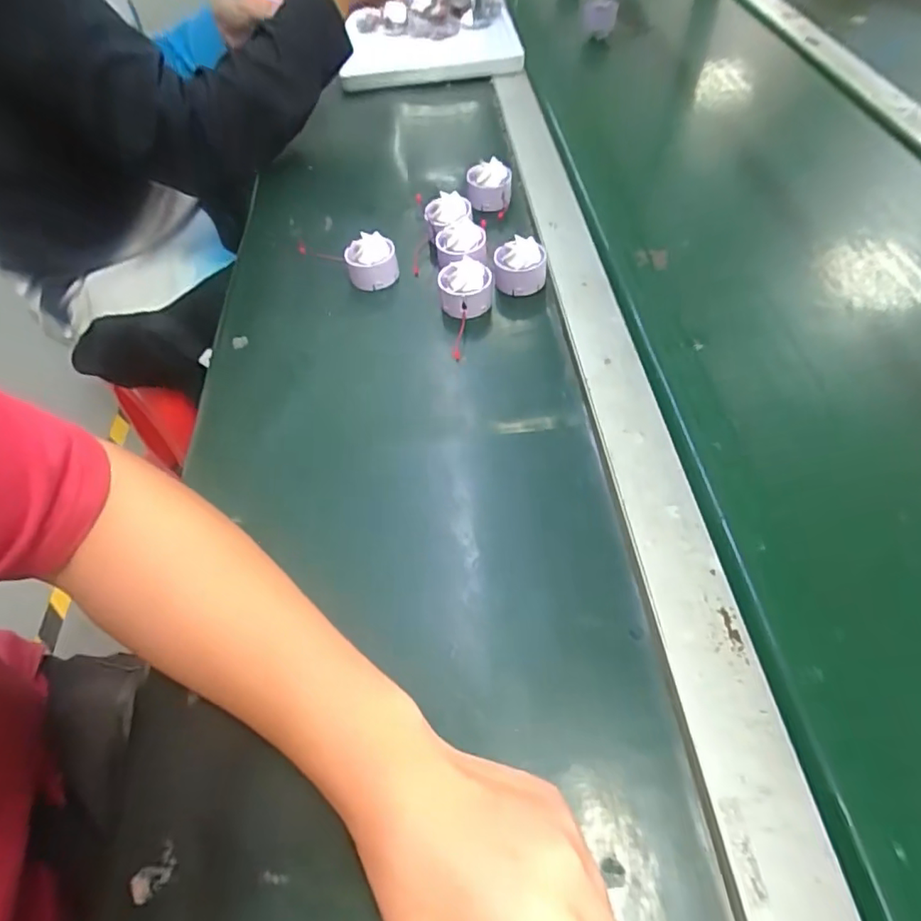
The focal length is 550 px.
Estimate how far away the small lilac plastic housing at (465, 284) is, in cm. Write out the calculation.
Edges: (466, 257), (466, 319)
Actual size ~ 5.6 cm
Size in the image = 319 - 257 = 62 px
Distance from the camera = focal length * actual size / size in the image = 550 * 5.6 / 62 = 49.7 cm
